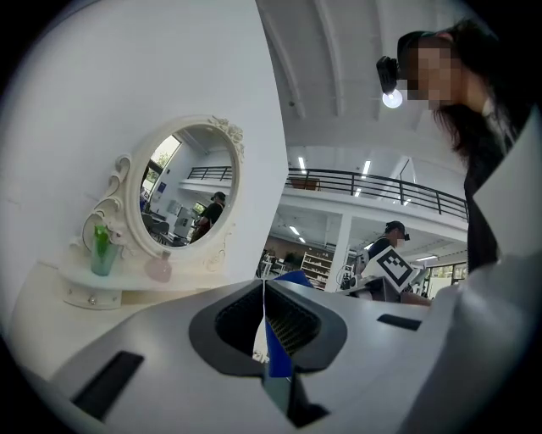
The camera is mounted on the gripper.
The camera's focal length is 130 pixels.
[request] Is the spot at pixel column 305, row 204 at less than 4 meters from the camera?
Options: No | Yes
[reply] Yes
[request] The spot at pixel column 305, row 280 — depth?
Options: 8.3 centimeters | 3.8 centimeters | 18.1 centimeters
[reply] 18.1 centimeters
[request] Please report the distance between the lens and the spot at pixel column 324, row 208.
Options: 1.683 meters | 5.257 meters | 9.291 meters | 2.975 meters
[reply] 2.975 meters
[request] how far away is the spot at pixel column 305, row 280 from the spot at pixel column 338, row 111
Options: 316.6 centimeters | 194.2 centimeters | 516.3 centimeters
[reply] 516.3 centimeters
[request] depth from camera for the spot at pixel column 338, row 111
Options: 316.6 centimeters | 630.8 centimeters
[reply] 316.6 centimeters
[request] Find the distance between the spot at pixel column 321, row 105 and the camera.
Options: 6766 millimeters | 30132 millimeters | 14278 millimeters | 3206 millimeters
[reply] 3206 millimeters
